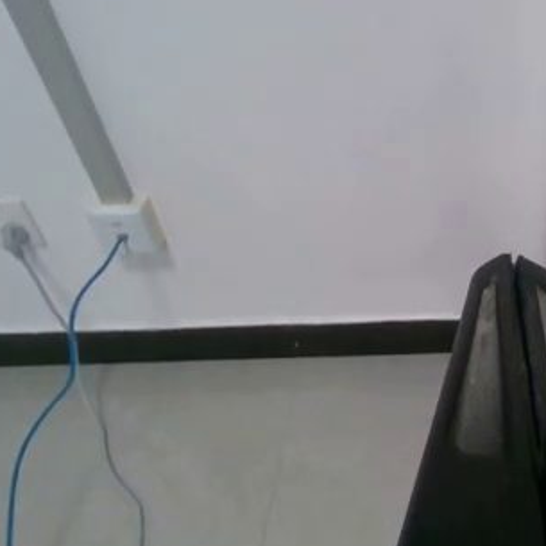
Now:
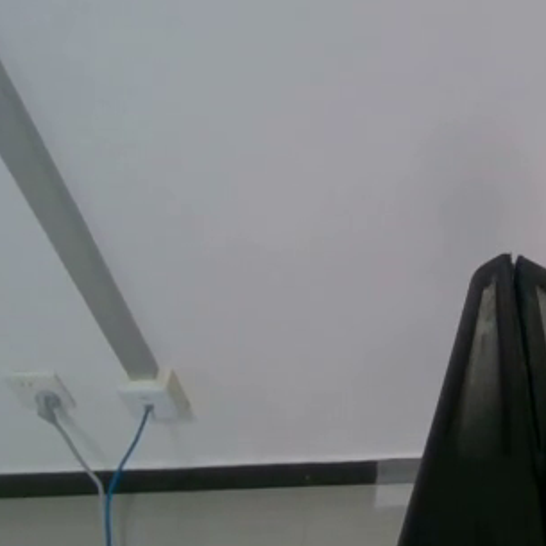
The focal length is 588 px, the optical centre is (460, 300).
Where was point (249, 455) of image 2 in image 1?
[234, 317]
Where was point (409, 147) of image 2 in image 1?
out of view
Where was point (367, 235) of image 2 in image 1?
[351, 12]
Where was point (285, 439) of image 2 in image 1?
[271, 295]
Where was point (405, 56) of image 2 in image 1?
out of view
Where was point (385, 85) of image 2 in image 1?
out of view
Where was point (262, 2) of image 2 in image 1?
out of view
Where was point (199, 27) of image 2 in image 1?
out of view
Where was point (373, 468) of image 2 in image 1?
[366, 335]
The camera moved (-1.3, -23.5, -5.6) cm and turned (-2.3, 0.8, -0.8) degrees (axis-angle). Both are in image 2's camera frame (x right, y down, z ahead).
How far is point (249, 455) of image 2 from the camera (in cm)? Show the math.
Same point in image 1: (234, 317)
Lens distortion: small
With the camera's turn undone = (234, 317) rotated by (2.3, -0.8, 0.8) degrees = (225, 290)
Disparity in y = 290 − 455 = -165 px
Pixels from centre = 290 − 300 = -10 px
Depth = (focal length × move down − pixels from centre × move ahead) ÷ disparity = (588 × (-23.5) − (-10) × (-5.6)) ÷ (-165) = (-13818 − 56) ÷ (-165) = -13874 ÷ (-165) = 84.1 cm
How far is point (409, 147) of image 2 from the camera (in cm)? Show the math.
Same point in image 1: out of view, so can't triangulate
Estimated depth ≈ 54.8 cm
